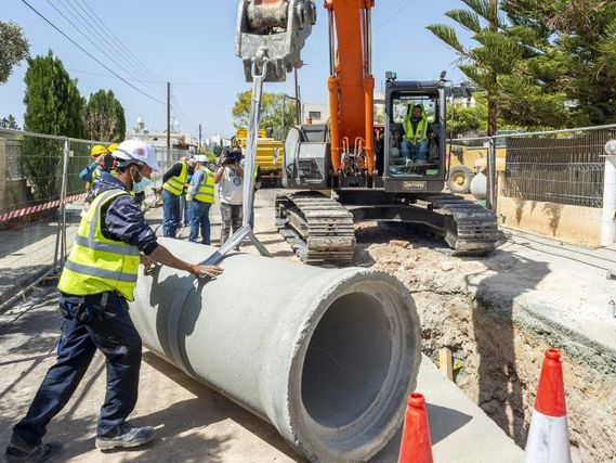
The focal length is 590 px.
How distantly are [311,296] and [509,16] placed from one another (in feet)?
36.6

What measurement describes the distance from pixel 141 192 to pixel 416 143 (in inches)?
166

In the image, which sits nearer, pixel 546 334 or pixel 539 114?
pixel 546 334

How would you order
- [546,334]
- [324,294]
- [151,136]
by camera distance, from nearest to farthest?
[324,294] < [546,334] < [151,136]

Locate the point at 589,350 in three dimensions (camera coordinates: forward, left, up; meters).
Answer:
(5.18, -2.43, -1.03)

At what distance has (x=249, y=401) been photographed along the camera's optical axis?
334cm

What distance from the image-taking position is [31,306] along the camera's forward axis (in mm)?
6526

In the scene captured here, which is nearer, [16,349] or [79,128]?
[16,349]

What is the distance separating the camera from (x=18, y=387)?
172 inches

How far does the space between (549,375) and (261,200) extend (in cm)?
1725

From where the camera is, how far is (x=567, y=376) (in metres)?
5.39

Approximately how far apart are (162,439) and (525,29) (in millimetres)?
10877

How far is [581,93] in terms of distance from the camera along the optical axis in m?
11.5

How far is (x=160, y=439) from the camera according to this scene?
365 centimetres

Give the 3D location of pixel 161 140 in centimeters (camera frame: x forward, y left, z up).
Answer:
(7745, 1930, 1201)

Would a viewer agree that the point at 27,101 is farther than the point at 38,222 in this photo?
Yes

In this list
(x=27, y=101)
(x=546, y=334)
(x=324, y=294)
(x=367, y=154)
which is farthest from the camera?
(x=27, y=101)

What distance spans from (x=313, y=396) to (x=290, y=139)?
23.0 feet

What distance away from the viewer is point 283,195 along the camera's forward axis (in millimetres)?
11428

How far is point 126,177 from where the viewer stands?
369 cm

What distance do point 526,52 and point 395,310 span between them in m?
10.1

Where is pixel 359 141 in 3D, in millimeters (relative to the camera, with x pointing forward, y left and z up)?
(9608, -840, 1457)

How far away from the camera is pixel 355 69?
8.97 meters
